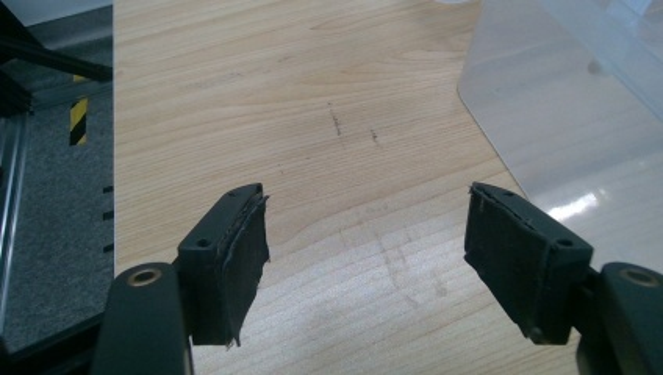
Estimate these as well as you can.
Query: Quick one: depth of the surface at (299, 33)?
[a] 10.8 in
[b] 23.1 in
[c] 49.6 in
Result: [a] 10.8 in
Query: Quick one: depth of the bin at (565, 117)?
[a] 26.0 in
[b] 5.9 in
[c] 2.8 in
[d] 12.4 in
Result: [b] 5.9 in
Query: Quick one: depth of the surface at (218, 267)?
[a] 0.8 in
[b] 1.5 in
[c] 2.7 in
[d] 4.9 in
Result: [c] 2.7 in
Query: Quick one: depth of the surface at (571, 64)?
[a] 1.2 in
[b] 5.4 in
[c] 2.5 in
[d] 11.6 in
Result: [b] 5.4 in
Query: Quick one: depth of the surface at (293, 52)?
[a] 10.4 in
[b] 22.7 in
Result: [a] 10.4 in
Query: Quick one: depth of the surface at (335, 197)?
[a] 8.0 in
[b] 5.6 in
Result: [a] 8.0 in
